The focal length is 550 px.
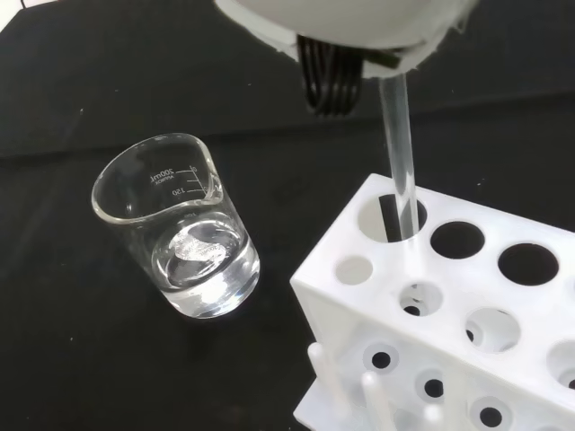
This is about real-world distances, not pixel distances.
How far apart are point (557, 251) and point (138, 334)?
0.249 meters

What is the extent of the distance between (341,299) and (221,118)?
30.0 centimetres

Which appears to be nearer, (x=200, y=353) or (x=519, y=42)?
(x=200, y=353)

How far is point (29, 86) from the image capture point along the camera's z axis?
618 mm

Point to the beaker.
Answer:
(180, 233)

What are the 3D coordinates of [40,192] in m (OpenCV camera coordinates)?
(-0.215, -0.021, 0.479)

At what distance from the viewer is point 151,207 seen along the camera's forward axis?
338mm

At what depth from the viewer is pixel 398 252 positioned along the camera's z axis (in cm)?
23.0

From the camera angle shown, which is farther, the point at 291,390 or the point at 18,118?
the point at 18,118

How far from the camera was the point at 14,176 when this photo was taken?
0.505 metres

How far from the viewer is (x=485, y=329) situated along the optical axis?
213 millimetres

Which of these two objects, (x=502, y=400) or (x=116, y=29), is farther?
(x=116, y=29)

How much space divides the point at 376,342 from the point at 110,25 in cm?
54.9

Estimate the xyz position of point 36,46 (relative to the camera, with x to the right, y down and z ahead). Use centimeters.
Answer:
(-31.5, -21.2, 68.8)

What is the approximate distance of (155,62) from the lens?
58.1cm

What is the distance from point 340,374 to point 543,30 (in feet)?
1.098

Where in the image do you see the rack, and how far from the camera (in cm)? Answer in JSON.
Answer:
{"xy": [449, 314], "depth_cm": 20.7}

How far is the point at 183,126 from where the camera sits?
0.491 meters

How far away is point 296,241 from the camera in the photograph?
0.367m

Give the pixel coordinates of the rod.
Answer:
[399,162]
